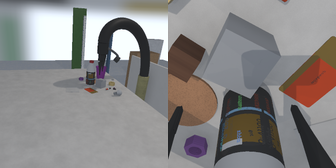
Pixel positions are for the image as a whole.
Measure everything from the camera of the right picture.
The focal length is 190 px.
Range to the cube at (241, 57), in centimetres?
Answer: About 16.0 cm.
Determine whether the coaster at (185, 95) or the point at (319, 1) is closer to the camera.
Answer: The point at (319, 1).
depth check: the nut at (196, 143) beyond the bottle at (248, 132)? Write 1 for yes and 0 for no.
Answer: 1
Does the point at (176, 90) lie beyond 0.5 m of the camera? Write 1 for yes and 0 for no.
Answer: 0
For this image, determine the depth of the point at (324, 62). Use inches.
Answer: About 8.9 in.
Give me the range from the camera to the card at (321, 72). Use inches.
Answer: About 9.2 in.
